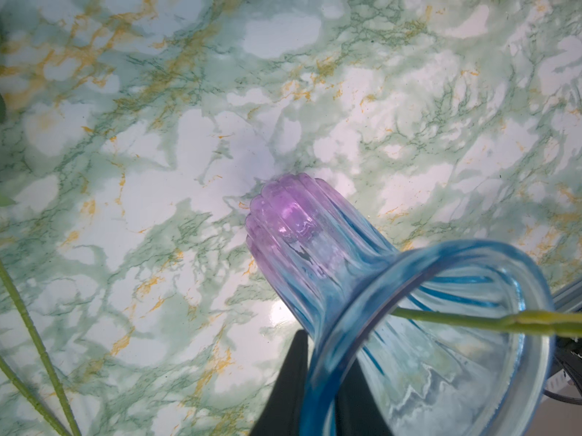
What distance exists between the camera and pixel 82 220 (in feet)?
0.869

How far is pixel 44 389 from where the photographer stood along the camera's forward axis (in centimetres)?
29.5

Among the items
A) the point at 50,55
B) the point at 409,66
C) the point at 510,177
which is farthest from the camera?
the point at 510,177

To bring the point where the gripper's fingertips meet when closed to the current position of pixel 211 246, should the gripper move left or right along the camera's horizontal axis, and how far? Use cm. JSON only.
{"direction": "left", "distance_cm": 9.7}

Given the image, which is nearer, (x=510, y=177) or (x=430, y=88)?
(x=430, y=88)

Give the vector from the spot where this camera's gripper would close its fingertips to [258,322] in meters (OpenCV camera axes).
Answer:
(-0.047, 0.072, 0.211)

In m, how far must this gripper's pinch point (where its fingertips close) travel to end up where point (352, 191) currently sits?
0.216

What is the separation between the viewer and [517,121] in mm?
295

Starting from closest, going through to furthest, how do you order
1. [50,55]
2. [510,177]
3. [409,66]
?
[50,55] → [409,66] → [510,177]

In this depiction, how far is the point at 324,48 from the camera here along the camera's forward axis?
255 mm

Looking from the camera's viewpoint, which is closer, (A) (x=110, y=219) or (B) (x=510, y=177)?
(A) (x=110, y=219)

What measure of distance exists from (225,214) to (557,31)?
1.587 feet

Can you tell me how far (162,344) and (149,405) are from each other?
0.242 feet

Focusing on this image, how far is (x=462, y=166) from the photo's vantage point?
0.979ft

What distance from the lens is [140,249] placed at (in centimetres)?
27.6

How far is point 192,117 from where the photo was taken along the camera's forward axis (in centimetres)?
25.6

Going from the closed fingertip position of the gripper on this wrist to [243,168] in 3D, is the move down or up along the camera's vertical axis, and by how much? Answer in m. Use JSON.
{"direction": "up", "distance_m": 0.097}

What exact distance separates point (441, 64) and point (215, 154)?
28.3 centimetres

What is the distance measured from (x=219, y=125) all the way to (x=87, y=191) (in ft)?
0.463

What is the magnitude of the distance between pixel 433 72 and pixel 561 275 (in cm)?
37.4

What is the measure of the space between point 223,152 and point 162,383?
0.260 meters

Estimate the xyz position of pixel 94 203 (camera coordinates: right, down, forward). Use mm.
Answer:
(-192, -15, 262)

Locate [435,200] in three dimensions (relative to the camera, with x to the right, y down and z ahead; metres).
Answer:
(0.191, -0.023, 0.303)

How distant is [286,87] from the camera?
0.259 m

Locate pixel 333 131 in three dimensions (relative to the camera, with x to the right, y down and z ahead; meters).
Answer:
(0.050, -0.094, 0.273)

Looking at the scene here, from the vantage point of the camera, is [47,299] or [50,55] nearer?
[50,55]

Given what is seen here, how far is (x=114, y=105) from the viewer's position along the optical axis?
0.247 m
